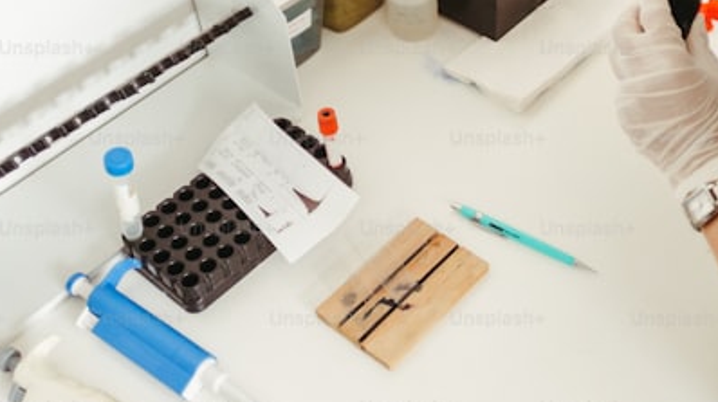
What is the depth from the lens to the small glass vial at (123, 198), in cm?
97.0
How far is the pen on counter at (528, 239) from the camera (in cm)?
103.5
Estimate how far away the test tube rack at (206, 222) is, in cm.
99.0
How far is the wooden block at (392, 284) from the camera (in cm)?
98.3
